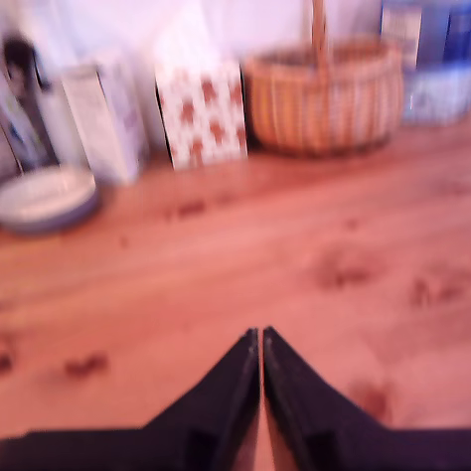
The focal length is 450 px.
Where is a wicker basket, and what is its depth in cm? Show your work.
Pixel: (321, 99)
Edges: (247, 84), (401, 68)
Span in the image = sqrt((401 - 247)**2 + (84 - 68)**2) = 155 px
Actual span ~ 20.0 cm
Distance from the camera = focal length * actual span / span in the image = 450 * 20.0 / 155 = 58.1 cm
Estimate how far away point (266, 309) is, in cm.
39.4
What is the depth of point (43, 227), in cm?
52.4
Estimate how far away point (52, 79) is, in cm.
55.5
